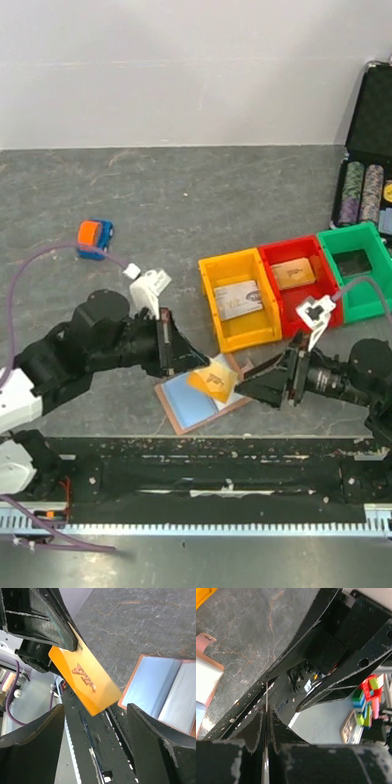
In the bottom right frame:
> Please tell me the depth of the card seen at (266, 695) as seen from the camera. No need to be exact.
38 centimetres or so.
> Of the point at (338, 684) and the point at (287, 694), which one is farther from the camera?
The farther one is the point at (287, 694).
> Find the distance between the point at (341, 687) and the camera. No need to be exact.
That's 21 centimetres.
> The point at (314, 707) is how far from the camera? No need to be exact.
I'd say 55 centimetres.
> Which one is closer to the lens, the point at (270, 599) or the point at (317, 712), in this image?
The point at (270, 599), it seems.
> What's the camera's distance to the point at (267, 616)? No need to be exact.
It's 39 centimetres away.
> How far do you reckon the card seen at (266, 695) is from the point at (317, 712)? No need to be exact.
About 23 centimetres, straight-line.
